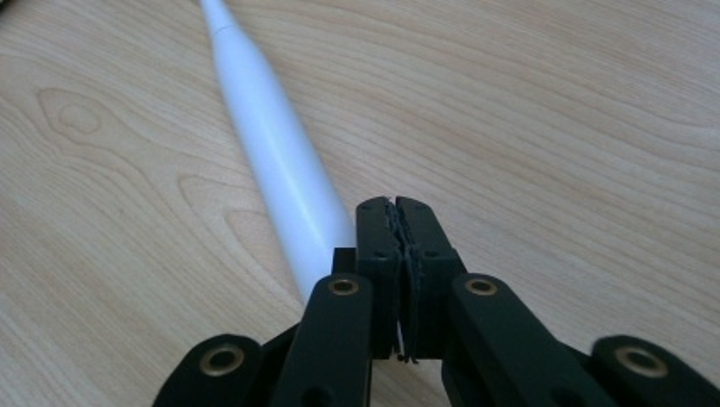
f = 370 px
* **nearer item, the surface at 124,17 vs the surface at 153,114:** The surface at 153,114
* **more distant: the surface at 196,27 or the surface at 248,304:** The surface at 196,27
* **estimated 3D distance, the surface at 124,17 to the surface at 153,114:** 7.4 centimeters
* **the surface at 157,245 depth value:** 14.2 centimeters
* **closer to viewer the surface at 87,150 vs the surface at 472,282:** The surface at 472,282
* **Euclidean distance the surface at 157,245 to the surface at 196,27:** 11.8 centimeters
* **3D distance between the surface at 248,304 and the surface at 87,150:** 10.7 centimeters
